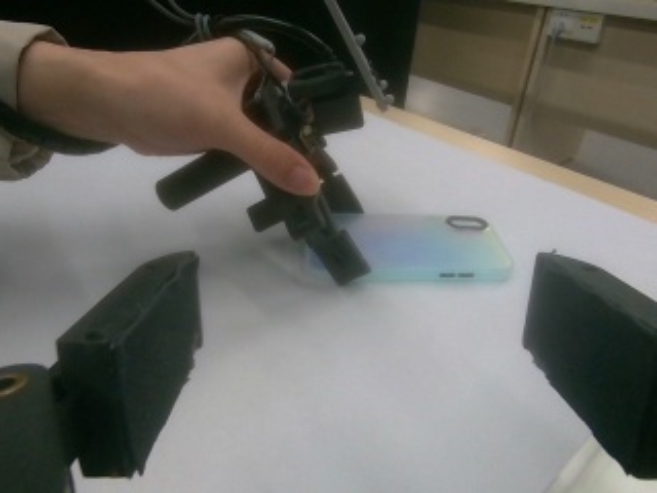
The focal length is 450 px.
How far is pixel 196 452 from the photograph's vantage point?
0.670ft

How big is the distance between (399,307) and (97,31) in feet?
2.85

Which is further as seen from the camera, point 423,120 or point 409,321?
point 423,120

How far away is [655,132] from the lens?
1.40 m

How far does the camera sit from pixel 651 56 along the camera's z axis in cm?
132.8

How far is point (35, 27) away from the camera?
0.764 feet

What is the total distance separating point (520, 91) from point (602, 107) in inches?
11.44

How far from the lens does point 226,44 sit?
0.838 ft

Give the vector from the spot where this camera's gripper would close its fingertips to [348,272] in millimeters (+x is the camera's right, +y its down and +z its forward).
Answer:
(5, 10, 179)

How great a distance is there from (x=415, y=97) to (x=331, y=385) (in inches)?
107.85

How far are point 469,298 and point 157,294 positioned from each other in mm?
254

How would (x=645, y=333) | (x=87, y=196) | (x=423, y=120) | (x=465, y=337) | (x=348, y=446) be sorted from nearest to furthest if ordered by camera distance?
(x=645, y=333), (x=348, y=446), (x=465, y=337), (x=87, y=196), (x=423, y=120)

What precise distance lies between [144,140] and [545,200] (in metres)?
0.35

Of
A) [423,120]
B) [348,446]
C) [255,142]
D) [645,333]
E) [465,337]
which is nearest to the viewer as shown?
[645,333]

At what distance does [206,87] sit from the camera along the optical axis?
24.0cm

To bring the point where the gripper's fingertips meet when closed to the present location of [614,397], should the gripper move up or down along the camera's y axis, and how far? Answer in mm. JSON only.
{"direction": "down", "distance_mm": 19}

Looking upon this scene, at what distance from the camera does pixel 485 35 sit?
168.6cm

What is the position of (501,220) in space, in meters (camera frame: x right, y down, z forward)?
(0.148, -0.022, 0.382)

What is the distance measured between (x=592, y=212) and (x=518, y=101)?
4.799ft

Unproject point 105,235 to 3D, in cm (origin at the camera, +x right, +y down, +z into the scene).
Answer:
(-17.6, -0.9, 35.0)

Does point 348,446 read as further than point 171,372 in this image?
Yes

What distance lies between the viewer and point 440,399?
23.2 cm

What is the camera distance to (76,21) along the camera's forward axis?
0.81 meters

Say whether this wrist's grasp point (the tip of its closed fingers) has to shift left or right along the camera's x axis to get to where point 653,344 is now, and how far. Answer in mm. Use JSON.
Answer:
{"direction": "right", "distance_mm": 41}

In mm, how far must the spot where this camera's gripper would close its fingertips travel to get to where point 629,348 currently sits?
58

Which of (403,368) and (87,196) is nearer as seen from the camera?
(403,368)

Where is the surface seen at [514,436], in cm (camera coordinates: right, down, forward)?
(9.0, 9.2, 21.5)
